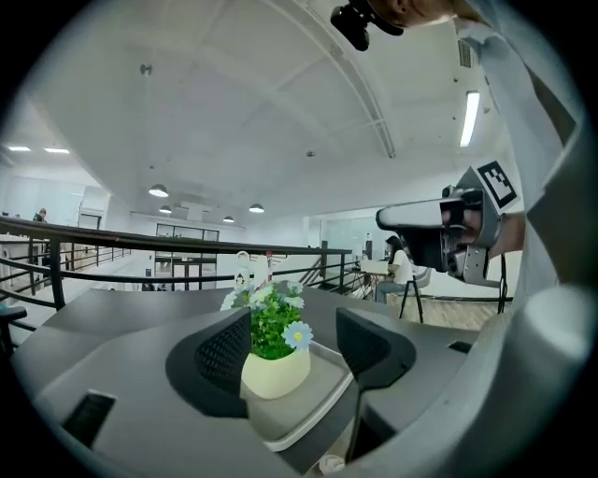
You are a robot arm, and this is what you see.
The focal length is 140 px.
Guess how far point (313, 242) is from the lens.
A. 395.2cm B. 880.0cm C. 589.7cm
C

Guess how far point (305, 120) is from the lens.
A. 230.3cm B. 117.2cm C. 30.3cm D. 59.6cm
A

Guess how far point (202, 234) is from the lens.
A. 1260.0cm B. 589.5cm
B

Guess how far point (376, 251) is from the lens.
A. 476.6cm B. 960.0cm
A

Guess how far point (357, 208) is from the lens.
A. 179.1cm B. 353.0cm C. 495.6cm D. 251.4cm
B

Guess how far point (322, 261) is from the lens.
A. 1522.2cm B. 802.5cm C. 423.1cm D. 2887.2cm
C

